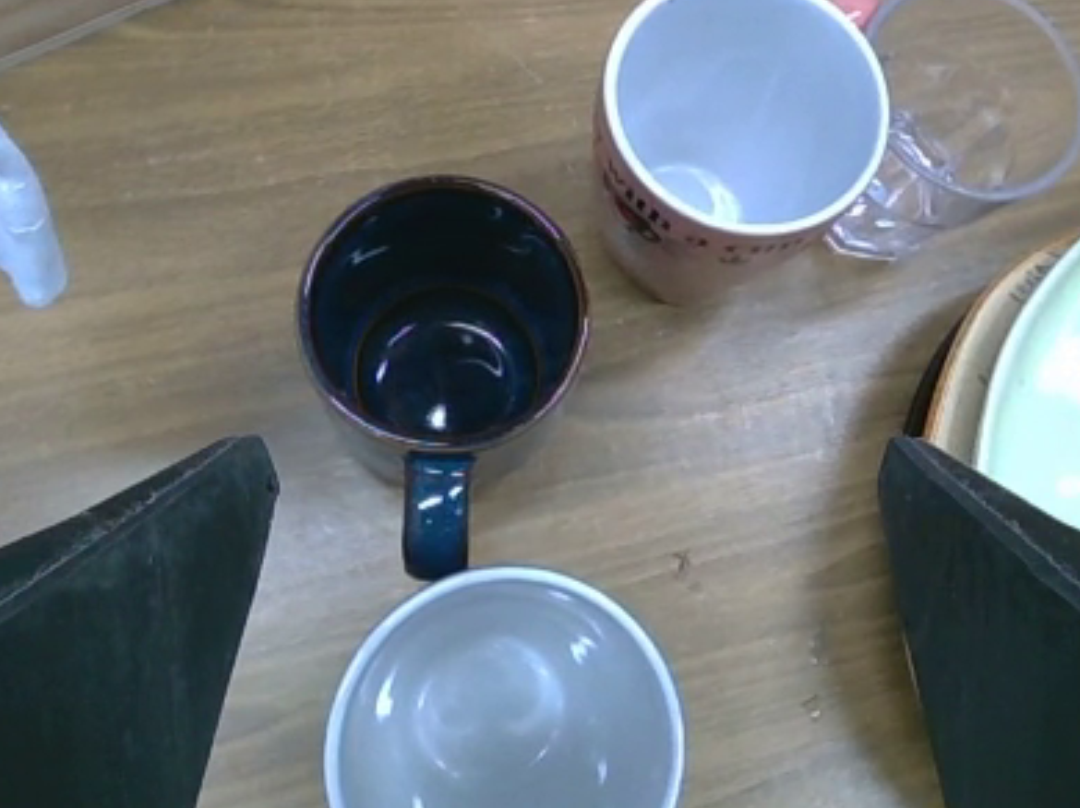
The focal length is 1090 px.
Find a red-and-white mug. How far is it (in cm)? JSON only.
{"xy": [740, 128], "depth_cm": 30.8}
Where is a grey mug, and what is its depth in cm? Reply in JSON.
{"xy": [505, 754], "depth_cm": 27.8}
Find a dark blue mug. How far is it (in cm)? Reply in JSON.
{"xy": [444, 311], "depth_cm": 30.0}
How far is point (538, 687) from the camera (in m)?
0.28
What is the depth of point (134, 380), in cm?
30.0
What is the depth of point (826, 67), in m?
0.27
